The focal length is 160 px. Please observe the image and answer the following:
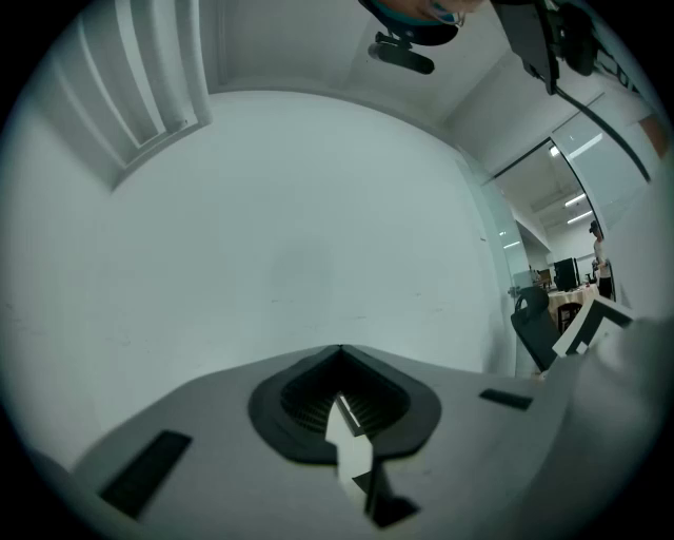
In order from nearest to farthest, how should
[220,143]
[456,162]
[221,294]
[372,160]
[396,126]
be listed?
[221,294] → [220,143] → [372,160] → [396,126] → [456,162]

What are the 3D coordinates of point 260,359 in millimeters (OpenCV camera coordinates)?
(-225, 263, 400)

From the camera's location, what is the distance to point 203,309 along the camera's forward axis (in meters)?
0.385

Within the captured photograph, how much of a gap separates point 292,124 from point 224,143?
0.358 m

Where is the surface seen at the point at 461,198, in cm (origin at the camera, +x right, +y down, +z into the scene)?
(90.2, -51.2, 93.0)

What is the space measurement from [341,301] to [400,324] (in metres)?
0.246

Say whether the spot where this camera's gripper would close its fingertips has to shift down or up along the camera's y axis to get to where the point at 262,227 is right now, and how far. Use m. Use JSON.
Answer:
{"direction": "up", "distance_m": 0.193}

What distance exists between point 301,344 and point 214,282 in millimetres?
328

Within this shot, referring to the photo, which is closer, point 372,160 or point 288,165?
point 288,165

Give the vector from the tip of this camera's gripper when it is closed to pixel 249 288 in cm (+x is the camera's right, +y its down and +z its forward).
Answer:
(-27.6, 0.6, 33.1)

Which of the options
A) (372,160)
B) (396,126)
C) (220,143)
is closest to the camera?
(220,143)

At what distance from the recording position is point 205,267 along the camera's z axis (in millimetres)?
413

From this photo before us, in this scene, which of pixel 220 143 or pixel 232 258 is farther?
pixel 220 143

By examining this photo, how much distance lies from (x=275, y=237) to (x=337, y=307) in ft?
1.004

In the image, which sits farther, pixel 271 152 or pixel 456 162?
pixel 456 162

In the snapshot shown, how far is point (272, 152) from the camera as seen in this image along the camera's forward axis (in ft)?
1.884

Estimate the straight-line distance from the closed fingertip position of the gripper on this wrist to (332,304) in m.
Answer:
0.396

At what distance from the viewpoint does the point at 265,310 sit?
0.440m

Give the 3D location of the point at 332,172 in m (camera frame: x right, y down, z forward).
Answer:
(-0.025, -0.422, 0.631)

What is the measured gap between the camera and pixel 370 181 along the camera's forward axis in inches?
26.79

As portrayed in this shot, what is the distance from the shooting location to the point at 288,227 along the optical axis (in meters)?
0.520

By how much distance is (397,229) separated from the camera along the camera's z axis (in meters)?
0.653

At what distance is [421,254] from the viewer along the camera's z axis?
2.171ft

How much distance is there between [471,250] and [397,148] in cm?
79.4

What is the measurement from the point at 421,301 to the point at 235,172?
36.02 inches

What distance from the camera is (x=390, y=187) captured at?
0.710 m

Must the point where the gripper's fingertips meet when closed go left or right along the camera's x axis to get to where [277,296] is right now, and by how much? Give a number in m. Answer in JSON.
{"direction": "left", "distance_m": 0.191}
